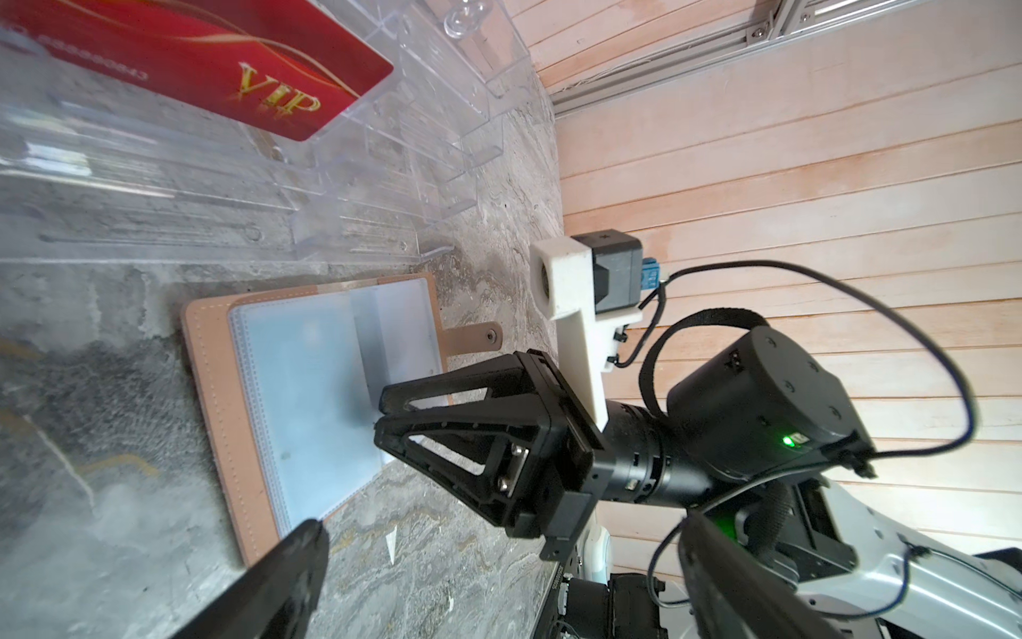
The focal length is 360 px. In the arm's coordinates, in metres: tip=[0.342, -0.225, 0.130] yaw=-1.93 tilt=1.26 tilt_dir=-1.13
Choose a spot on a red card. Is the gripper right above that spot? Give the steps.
Red card: at (260, 60)
Spot straight below the gripper: (245, 501)
Error right in the image ≈ -0.052 m, after correcting for the viewing angle (in raw pixels, the point is right of the landing spot)
Error up in the image ≈ 0.121 m
Image right, in the arm's axes = (cos(yaw), sin(yaw)) = (cos(-1.93), sin(-1.93)) = (-0.352, -0.936)
Image up, in the arm's axes = (-sin(yaw), cos(yaw)) = (0.936, -0.352)
Move = error right × image right + error up × image up = -0.052 × (-0.352, -0.936) + 0.121 × (0.936, -0.352) = (0.132, 0.006) m
New position = tip + move = (0.342, -0.225) + (0.132, 0.006) = (0.474, -0.219) m
Distance to move = √(0.132² + 0.006²) = 0.132 m
Lined up (within 0.02 m)? 0.132 ≥ 0.02, so no
